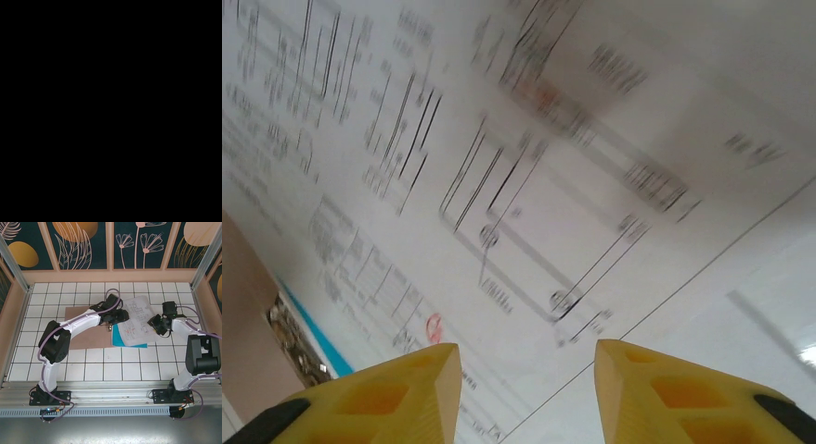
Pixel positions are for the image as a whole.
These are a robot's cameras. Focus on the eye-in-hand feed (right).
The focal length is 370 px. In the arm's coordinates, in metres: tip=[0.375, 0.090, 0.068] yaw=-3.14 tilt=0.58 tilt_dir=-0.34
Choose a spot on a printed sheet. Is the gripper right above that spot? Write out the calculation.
Printed sheet: at (501, 185)
Spot straight below the gripper: (603, 279)
Gap right in the picture ≈ -0.043 m
Gap up in the picture ≈ 0.033 m
Picture right, in the arm's axes = (cos(yaw), sin(yaw)) = (cos(-3.14), sin(-3.14)) = (-1.000, -0.002)
Picture up, in the arm's axes = (-sin(yaw), cos(yaw)) = (0.002, -1.000)
Move = gap right · picture right + gap up · picture up = -0.043 · (-1.000, -0.002) + 0.033 · (0.002, -1.000) = (0.043, -0.033) m
New position = tip + move = (0.375, 0.090) + (0.043, -0.033) = (0.418, 0.057) m
Length of the move = √(0.043² + (-0.033)²) = 0.054 m
Lined up (within 0.02 m)? 0.054 ≥ 0.02, so no
